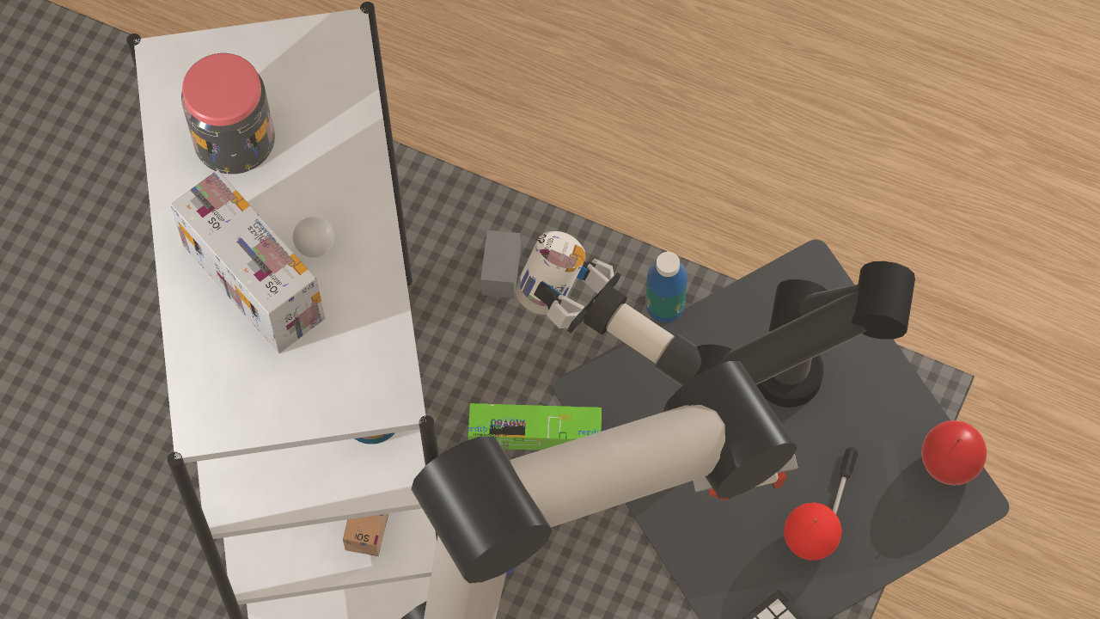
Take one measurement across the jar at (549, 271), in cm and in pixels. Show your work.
True size ≈ 10.9 cm
Edges: (530, 310), (568, 234)
Size in pixels = √((568 − 530)² + (310 − 234)²) = 85 px
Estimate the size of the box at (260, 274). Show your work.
True size ≈ 18.7 cm
Edges: (187, 192), (309, 329)
Size in pixels = √((309 − 187)² + (329 − 192)²) = 183 px
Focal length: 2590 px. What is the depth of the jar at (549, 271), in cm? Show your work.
Distance = focal length × true size ÷ size in pixels = 2590 × 10.9 ÷ 85 = 332.1 cm
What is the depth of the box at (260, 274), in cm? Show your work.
Distance = focal length × true size ÷ size in pixels = 2590 × 18.7 ÷ 183 = 264.7 cm
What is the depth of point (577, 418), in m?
3.335
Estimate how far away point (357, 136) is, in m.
2.774
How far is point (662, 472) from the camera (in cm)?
277.3
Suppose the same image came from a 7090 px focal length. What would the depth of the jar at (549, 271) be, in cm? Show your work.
Distance = focal length × true size ÷ size in pixels = 7090 × 10.9 ÷ 85 = 909.2 cm
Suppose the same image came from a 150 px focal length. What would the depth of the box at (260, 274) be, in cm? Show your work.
Distance = focal length × true size ÷ size in pixels = 150 × 18.7 ÷ 183 = 15.3 cm
